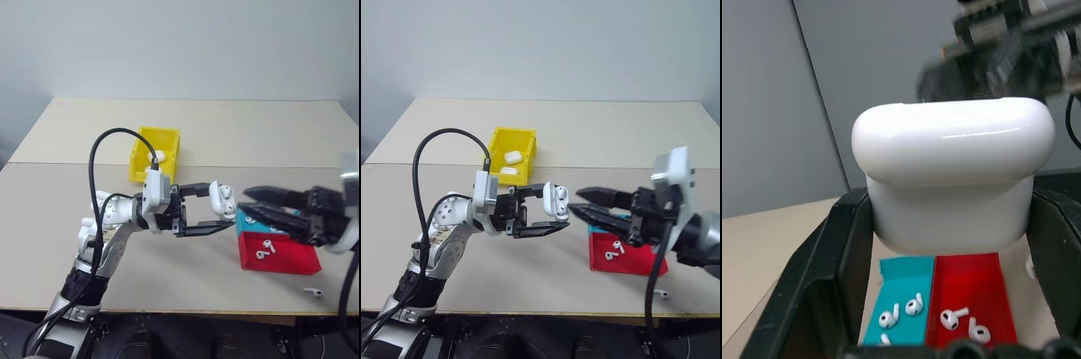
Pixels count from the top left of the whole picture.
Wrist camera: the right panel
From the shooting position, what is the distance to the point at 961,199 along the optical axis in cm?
8.3

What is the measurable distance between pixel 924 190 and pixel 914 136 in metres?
0.02

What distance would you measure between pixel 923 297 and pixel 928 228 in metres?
0.26

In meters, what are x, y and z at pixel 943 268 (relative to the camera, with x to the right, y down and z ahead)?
(0.050, 0.107, 0.350)

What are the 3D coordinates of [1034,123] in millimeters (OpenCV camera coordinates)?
(32, -13, 69)

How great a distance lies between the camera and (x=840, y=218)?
0.08 metres

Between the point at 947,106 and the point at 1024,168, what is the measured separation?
2.5 cm

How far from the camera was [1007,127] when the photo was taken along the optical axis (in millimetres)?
68

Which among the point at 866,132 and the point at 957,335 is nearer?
the point at 866,132

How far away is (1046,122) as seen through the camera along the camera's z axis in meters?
0.07

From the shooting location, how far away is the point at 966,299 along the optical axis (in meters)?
0.31

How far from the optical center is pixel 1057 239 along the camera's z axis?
0.07 metres

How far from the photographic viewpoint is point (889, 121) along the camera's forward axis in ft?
0.23

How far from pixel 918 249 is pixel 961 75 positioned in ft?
0.34

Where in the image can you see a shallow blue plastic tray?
[903,272]

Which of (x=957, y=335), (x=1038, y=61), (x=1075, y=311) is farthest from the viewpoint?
(x=957, y=335)

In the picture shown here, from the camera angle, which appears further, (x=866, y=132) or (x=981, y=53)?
(x=981, y=53)

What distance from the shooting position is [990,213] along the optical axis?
0.277 feet
